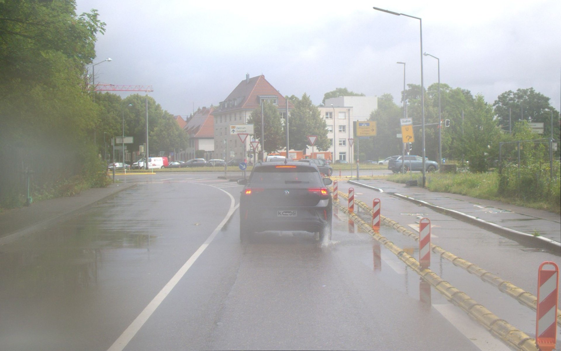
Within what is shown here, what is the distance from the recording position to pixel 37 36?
25663 millimetres

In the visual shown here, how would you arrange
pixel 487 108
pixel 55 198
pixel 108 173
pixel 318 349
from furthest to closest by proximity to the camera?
pixel 487 108, pixel 108 173, pixel 55 198, pixel 318 349

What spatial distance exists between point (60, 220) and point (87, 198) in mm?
16814

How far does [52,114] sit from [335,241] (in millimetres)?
12364

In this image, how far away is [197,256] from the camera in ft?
59.0

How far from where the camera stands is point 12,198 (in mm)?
31255

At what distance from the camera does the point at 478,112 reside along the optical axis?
74.1 m

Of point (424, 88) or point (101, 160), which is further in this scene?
point (101, 160)

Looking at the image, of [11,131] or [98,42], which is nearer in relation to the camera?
[98,42]

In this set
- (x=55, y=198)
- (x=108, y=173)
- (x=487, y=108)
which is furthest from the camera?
(x=487, y=108)

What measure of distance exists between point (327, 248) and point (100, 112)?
1557 centimetres

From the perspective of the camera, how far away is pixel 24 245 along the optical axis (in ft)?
67.7

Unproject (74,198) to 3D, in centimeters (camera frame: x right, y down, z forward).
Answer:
(-893, 115, 4373)

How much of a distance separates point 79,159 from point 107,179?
359 inches

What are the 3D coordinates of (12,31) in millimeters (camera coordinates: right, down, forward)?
(-6077, -3185, 22832)

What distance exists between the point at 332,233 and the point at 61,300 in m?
16.7

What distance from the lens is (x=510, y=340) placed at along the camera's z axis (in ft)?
25.0

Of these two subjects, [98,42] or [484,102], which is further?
[484,102]

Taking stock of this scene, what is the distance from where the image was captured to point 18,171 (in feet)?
113

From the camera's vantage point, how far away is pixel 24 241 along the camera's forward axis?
20910 mm

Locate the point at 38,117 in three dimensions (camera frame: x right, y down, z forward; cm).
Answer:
(-671, -151, 2798)

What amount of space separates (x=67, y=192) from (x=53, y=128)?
881 cm

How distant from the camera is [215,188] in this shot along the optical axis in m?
18.1
